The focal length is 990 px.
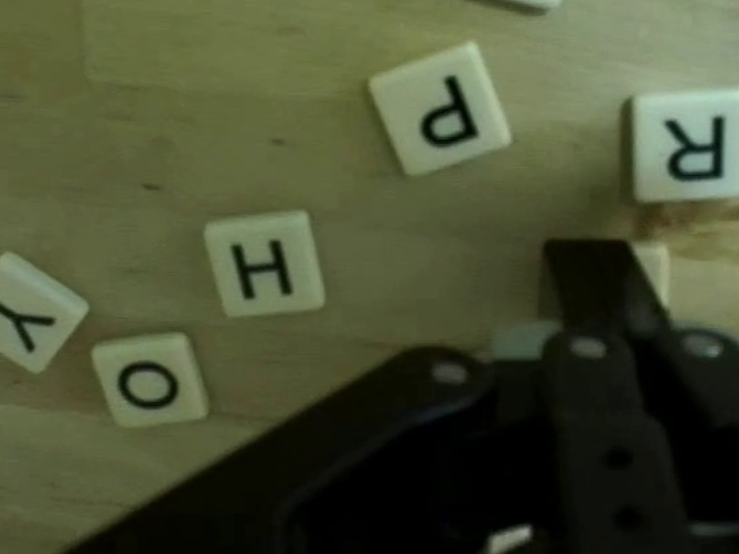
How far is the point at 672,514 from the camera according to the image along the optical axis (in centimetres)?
9.0

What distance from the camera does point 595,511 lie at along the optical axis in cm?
9.0

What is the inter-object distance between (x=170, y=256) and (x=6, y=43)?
46 millimetres

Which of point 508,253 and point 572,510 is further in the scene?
point 508,253

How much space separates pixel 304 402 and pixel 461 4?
84 millimetres

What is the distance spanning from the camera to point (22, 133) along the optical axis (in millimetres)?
174

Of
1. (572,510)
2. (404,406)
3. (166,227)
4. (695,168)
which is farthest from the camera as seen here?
(166,227)

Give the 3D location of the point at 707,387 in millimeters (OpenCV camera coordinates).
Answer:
(40, 13, 117)

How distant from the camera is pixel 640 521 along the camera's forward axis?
0.09 m

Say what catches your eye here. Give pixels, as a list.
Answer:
- tile [656,273]

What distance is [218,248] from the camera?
0.18 m

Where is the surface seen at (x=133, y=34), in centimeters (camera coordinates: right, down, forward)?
(-3.9, -4.0, 16.3)

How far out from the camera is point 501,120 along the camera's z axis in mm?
160

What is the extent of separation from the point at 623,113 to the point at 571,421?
0.07 metres

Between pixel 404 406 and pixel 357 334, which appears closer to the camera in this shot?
pixel 404 406

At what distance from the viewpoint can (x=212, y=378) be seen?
195mm

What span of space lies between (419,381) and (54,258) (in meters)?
0.09

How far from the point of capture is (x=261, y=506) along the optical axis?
98mm
